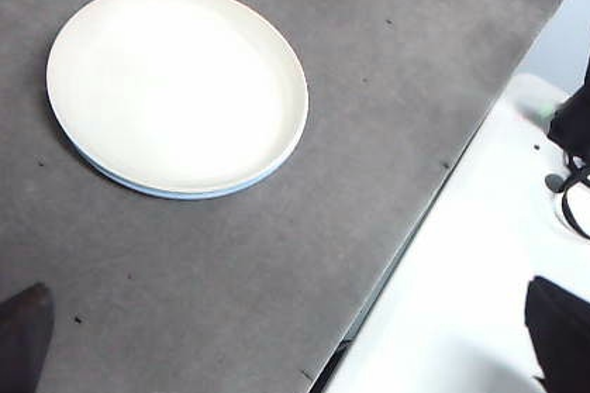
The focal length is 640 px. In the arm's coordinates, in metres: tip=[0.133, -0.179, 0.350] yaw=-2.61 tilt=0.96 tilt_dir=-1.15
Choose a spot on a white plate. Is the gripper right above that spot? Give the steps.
White plate: pixel (176, 88)
Where the gripper would land: below the picture
Gap right in the picture ≈ -0.049 m
Gap up in the picture ≈ 0.290 m
Picture right, in the arm's axes = (cos(yaw), sin(yaw)) = (cos(-2.61), sin(-2.61)) = (-0.862, -0.507)
Picture up, in the arm's axes = (-sin(yaw), cos(yaw)) = (0.507, -0.862)
Move = gap right * picture right + gap up * picture up = -0.049 * (-0.862, -0.507) + 0.290 * (0.507, -0.862) = (0.189, -0.225) m
Target = tip + move = (0.133, -0.179) + (0.189, -0.225) = (0.322, -0.404) m
Length of the move = sqrt(0.189^2 + (-0.225)^2) = 0.294 m
Lined up (within 0.02 m)? 0.294 >= 0.02, so no
